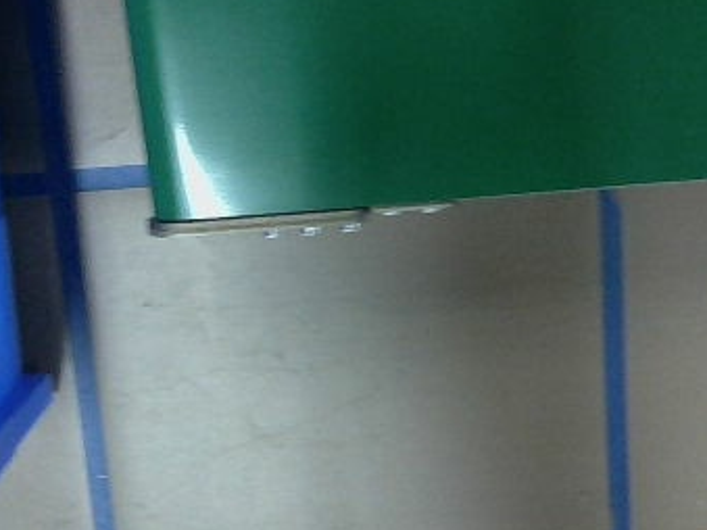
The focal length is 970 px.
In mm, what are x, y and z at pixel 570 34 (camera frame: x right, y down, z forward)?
(77, -82, 343)

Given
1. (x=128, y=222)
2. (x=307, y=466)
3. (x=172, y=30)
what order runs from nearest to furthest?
1. (x=172, y=30)
2. (x=128, y=222)
3. (x=307, y=466)

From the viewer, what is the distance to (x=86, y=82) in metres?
0.409

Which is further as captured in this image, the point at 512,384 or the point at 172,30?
the point at 512,384

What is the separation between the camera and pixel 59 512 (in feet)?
1.503

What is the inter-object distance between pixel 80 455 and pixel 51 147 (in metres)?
0.144

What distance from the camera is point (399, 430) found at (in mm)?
452

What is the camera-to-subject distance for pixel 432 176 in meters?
0.352

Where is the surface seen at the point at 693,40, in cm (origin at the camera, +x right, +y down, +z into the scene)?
(12.1, -8.0, 34.4)

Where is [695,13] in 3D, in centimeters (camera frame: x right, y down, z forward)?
(12.2, -9.0, 34.2)

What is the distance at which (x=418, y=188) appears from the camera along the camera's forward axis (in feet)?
1.158

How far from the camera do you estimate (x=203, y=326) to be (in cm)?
43.8

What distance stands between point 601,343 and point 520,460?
0.066 metres

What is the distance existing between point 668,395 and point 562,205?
0.103m

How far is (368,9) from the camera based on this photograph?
0.339 m

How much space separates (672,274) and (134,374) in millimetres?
247

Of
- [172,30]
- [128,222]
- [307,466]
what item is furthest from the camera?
[307,466]

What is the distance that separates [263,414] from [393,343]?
68 millimetres

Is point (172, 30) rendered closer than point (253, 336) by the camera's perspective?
Yes

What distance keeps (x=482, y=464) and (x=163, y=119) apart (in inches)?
8.78

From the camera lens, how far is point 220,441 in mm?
452

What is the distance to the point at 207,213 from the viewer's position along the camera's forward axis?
1.160ft
